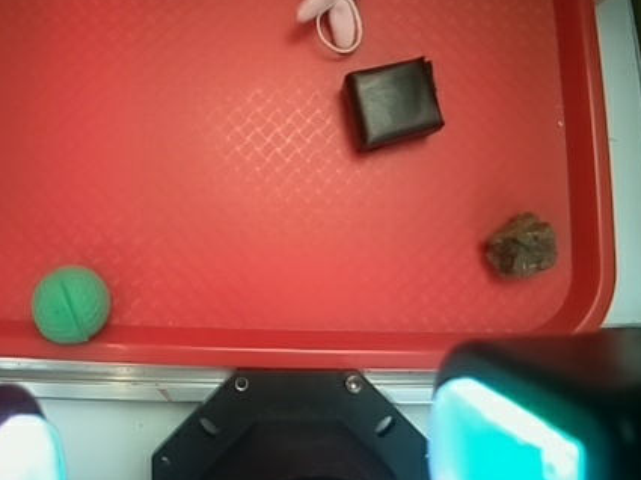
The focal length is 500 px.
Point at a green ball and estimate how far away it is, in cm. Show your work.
Position in the image: (71, 301)
Edges: (32, 306), (109, 306)
Apparent size = 109 − 32 = 77 px
Real size ≈ 3.9 cm
Depth = focal length × real size / apparent size = 500 × 3.9 / 77 = 25.3 cm
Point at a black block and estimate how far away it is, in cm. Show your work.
Position in the image: (395, 103)
Edges: (350, 113), (436, 95)
Apparent size = √((436 − 350)² + (113 − 95)²) = 88 px
Real size ≈ 4.9 cm
Depth = focal length × real size / apparent size = 500 × 4.9 / 88 = 27.8 cm
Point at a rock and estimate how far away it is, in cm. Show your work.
Position in the image: (521, 245)
Edges: (487, 262), (553, 232)
Apparent size = √((553 − 487)² + (262 − 232)²) = 72 px
Real size ≈ 3.8 cm
Depth = focal length × real size / apparent size = 500 × 3.8 / 72 = 26.4 cm
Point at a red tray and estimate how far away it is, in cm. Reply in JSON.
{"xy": [248, 350], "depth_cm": 26.3}
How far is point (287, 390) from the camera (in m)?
0.262
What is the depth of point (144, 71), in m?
0.293
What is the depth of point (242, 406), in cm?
26.1
